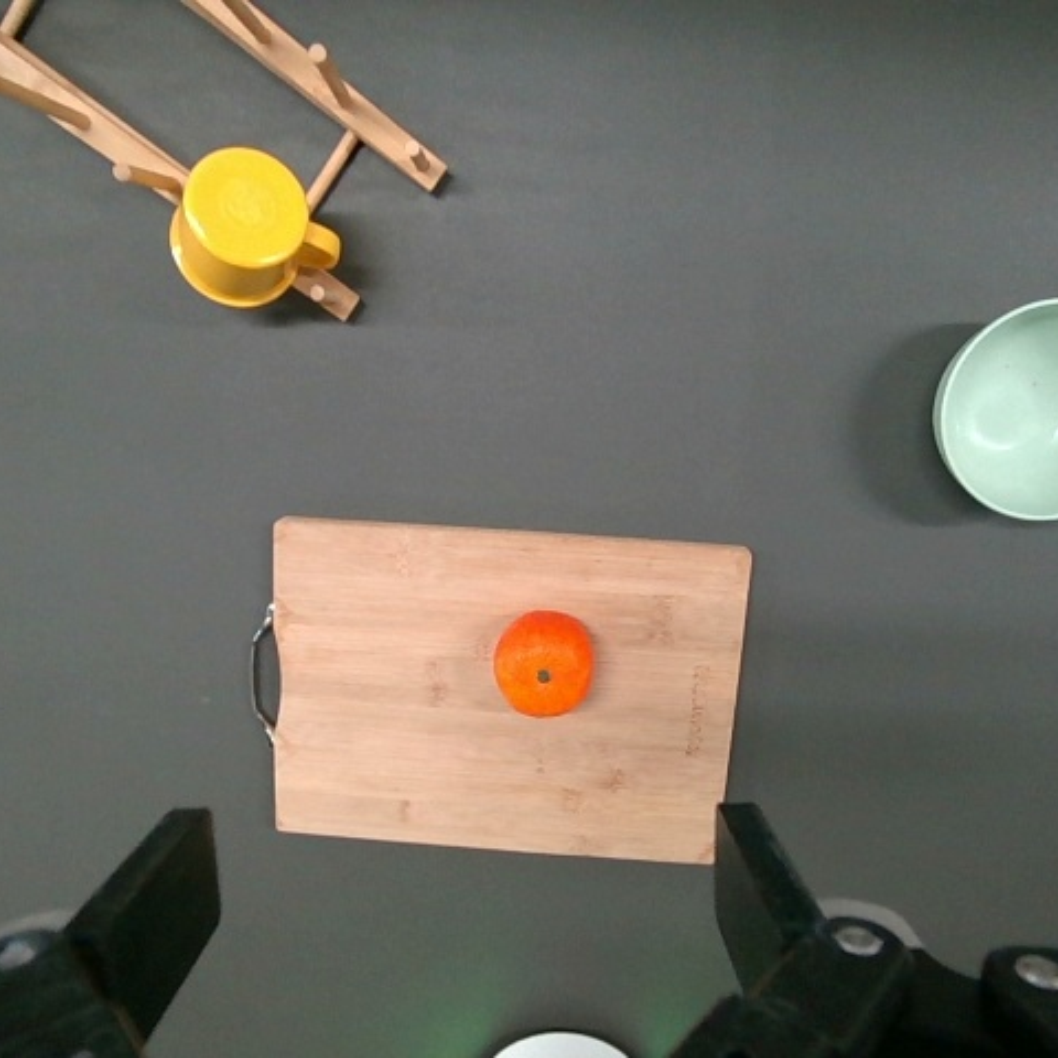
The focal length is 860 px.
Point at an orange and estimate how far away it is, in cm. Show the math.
Position in the image: (543, 662)
Edge pixels: (544, 611), (544, 715)
Apparent size = 715 − 611 = 104 px
True size ≈ 6.7 cm
Depth = focal length × true size ÷ apparent size = 860 × 6.7 ÷ 104 = 55.4 cm
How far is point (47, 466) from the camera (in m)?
0.60
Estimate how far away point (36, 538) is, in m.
0.61
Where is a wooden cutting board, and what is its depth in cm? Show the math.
Position in the image: (400, 739)
Edge pixels: (282, 674), (735, 706)
Apparent size = √((735 − 282)² + (706 − 674)²) = 454 px
True size ≈ 32.3 cm
Depth = focal length × true size ÷ apparent size = 860 × 32.3 ÷ 454 = 61.2 cm
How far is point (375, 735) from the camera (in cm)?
61.9
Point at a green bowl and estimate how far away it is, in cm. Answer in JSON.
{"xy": [1052, 402], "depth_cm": 55.3}
